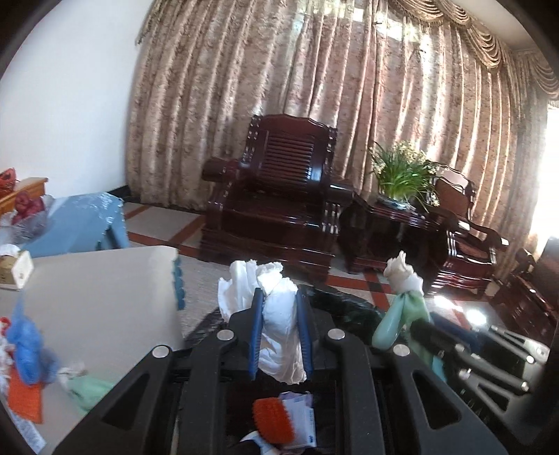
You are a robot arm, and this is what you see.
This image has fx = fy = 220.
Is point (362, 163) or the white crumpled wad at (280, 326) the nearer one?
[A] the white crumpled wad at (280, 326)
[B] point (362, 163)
A
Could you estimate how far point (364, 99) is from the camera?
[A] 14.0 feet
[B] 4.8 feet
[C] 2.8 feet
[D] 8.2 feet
B
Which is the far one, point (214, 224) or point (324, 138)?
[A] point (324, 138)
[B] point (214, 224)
A
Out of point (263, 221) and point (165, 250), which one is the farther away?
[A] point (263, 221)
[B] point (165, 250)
A
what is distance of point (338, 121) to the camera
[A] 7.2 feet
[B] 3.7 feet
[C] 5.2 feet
C
